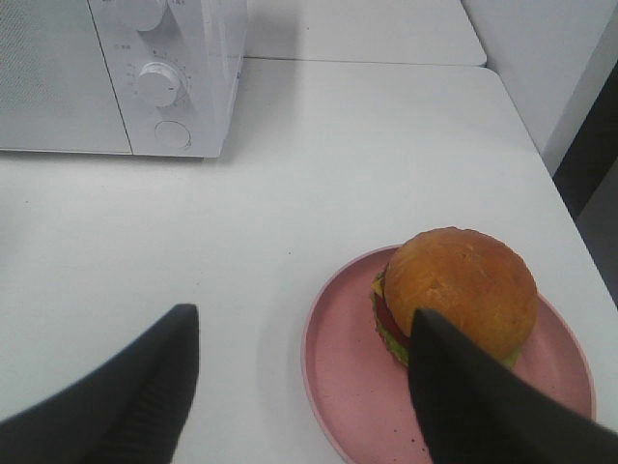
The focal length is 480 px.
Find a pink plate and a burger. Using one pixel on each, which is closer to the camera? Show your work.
Pink plate: at (343, 378), depth ≈ 34.1 cm
Burger: at (459, 291), depth ≈ 29.0 cm
Comparison: 29.0 < 34.1
Closer to the camera: burger
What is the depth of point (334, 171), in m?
0.51
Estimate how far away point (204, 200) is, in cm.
48.4
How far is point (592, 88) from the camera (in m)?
0.49
